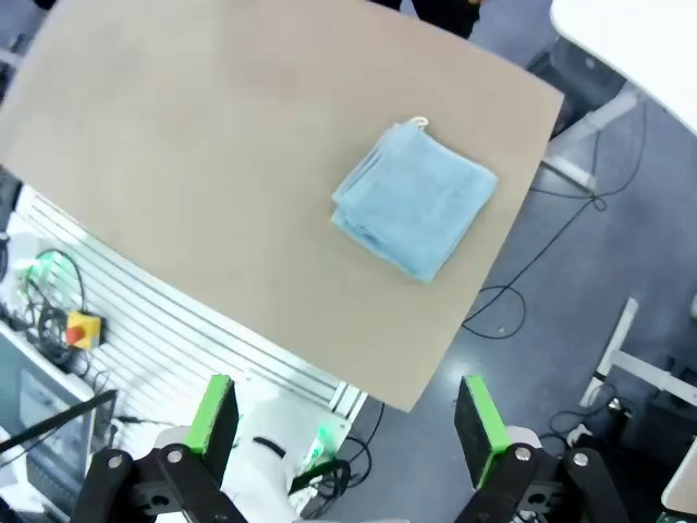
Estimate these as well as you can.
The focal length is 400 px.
The towel at (412, 198) is roughly eighteen centimetres across.
Relative to the camera, the towel at (412, 198) sits at a depth of fifty-four centimetres.
